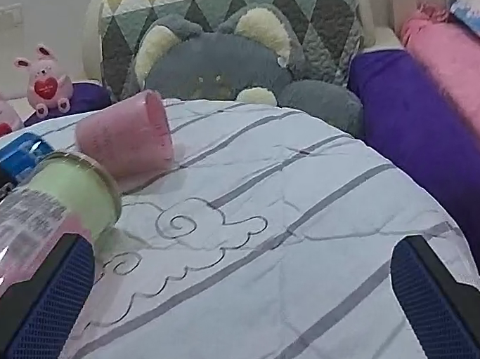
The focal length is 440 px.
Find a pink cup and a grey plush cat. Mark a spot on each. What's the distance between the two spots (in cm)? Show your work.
Pink cup: at (128, 137), depth ≈ 33.0 cm
Grey plush cat: at (254, 59), depth ≈ 91.9 cm
Difference across the image ≈ 19.0 cm
Depth difference = 91.9 − 33.0 = 58.9 cm
Straight-line distance = √(difference across the image² + depth difference²) = √(19.0² + 58.9²) = 61.9 cm
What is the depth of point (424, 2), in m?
1.098
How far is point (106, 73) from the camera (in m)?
1.095
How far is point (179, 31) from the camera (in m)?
0.973
